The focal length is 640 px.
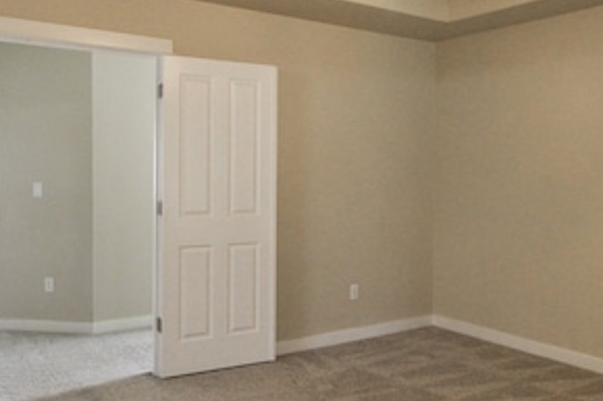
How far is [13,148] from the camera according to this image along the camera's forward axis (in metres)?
5.79

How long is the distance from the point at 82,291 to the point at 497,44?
13.3 feet

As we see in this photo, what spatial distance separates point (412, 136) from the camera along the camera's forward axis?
18.1ft

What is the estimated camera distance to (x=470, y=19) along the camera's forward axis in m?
4.76

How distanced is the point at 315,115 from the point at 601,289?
2.45 metres

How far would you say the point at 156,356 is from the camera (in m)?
4.29

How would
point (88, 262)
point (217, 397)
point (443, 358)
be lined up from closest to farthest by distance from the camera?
point (217, 397), point (443, 358), point (88, 262)

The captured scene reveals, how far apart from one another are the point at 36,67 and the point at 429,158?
139 inches

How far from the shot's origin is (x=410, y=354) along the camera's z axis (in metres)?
4.75

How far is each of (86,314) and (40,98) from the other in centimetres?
193

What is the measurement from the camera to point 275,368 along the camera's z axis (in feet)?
14.6

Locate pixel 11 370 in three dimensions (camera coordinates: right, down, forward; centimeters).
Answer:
(-198, 117, 452)

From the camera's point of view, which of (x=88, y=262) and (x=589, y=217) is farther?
(x=88, y=262)

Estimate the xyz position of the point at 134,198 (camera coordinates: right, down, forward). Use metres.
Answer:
(-1.48, -0.02, 5.81)

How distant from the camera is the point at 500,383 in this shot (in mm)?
4056

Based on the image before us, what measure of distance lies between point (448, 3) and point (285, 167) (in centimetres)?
177

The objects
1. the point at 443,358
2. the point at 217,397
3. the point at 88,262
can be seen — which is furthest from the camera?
the point at 88,262

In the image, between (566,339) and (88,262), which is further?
(88,262)

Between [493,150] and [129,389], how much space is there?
3228mm

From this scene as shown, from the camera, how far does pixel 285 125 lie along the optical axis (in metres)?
4.87

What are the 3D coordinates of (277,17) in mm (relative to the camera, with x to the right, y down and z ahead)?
(-167, -1361, 4774)

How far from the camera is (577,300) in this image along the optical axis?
447 centimetres
